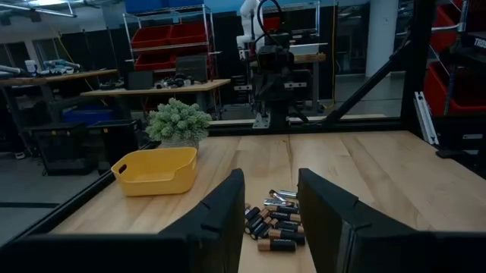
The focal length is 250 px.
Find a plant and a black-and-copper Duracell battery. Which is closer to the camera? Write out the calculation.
Plant: pixel (178, 123), depth ≈ 56.5 cm
Black-and-copper Duracell battery: pixel (269, 245), depth ≈ 31.4 cm
Depths: 31.4 < 56.5
Answer: black-and-copper Duracell battery
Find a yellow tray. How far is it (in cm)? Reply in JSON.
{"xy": [156, 171], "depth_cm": 54.6}
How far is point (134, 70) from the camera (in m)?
3.49
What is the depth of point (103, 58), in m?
3.91
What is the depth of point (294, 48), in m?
2.78
